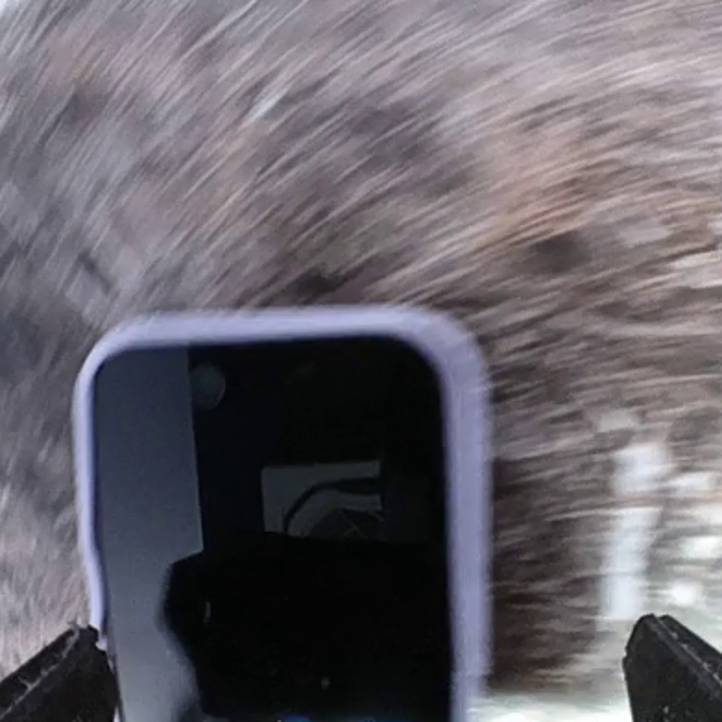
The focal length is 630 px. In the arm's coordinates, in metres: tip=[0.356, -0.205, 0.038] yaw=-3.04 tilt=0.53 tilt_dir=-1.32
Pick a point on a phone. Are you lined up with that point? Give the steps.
Phone: pixel (285, 462)
Where the gripper would land: (382, 621)
Error right in the picture ≈ -0.018 m
Error up in the picture ≈ 0.032 m
Picture right, in the arm's axes = (cos(yaw), sin(yaw)) = (cos(-3.04), sin(-3.04)) = (-0.995, -0.101)
Picture up, in the arm's axes = (-sin(yaw), cos(yaw)) = (0.101, -0.995)
Move = error right × picture right + error up × picture up = -0.018 × (-0.995, -0.101) + 0.032 × (0.101, -0.995) = (0.021, -0.030) m
New position = tip + move = (0.356, -0.205) + (0.021, -0.030) = (0.377, -0.235) m
Length of the move = √(0.021² + (-0.030)²) = 0.037 m
Lined up (within 0.02 m)? 0.037 ≥ 0.02, so no
